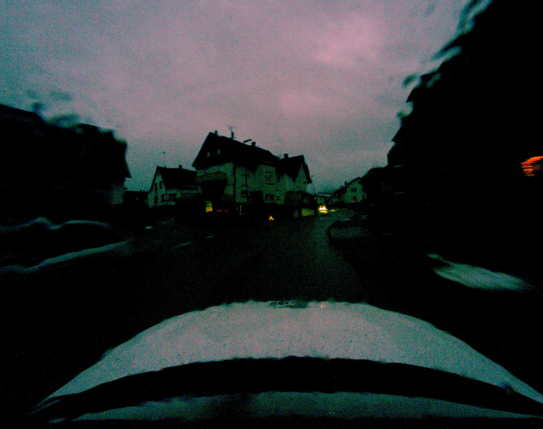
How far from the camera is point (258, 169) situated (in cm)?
3376

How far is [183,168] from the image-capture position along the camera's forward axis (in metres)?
54.6

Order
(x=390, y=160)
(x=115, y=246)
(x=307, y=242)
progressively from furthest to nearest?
(x=390, y=160) > (x=307, y=242) > (x=115, y=246)

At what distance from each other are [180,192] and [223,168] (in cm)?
2164

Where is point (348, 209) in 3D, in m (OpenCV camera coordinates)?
(22.73, -1.47, 70.07)

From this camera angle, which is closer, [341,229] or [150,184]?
[341,229]

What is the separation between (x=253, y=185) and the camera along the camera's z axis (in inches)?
1335

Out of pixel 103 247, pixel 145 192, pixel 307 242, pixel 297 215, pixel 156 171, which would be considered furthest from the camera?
pixel 145 192

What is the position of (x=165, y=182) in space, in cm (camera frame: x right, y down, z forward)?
(-2015, -618, 4869)

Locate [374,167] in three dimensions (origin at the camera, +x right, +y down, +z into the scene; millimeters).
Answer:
(18226, -8104, 41978)

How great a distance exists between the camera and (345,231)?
45.4 ft

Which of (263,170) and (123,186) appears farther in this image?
(263,170)

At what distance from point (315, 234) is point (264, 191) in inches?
803

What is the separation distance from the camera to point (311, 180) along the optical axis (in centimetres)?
5729

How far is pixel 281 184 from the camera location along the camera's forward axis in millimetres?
38977

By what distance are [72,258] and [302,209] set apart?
39.9 m

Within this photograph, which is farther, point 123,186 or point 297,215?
point 297,215

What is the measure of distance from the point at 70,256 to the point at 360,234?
10976mm

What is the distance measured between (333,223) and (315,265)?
44.3ft

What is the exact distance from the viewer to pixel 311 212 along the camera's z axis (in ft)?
159

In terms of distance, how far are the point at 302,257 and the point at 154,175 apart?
51.3 m

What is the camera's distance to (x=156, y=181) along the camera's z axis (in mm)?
51152

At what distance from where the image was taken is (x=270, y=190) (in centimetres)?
3450
